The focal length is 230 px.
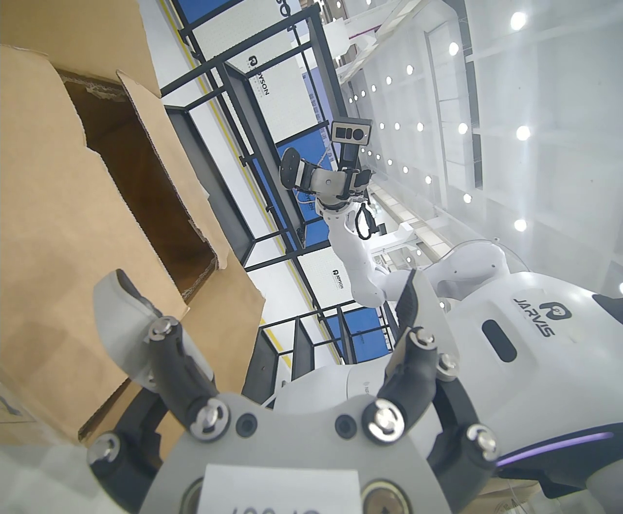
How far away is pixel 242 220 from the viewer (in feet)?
4.660

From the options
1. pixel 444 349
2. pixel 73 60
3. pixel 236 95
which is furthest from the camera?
pixel 236 95

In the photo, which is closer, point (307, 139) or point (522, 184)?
point (307, 139)

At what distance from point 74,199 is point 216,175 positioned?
1258mm

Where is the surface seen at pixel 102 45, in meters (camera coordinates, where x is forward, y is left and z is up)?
(0.203, 0.192, 0.212)

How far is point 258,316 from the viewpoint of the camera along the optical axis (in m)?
0.395

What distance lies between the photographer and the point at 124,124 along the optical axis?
0.999 ft

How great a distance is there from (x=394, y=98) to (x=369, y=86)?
0.805 metres

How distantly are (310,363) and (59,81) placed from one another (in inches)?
70.45

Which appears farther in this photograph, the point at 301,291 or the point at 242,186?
the point at 301,291

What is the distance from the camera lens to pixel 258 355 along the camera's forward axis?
1.781 m

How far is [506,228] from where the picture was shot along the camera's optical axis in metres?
4.109

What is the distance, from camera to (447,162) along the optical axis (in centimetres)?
477.8

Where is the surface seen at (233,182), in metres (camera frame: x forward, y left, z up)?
(2.646, 0.736, 0.900)

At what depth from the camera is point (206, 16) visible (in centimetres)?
215.9

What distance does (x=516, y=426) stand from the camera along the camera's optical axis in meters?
0.256

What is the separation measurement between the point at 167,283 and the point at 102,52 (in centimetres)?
23.7

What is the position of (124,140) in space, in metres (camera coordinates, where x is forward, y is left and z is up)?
(0.316, 0.245, 0.171)

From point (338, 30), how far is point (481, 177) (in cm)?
372.8

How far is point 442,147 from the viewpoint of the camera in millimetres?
4724

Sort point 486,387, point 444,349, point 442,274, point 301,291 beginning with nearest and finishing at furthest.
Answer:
point 444,349
point 486,387
point 442,274
point 301,291

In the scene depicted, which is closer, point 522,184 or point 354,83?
point 522,184

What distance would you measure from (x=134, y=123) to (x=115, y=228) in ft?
0.753
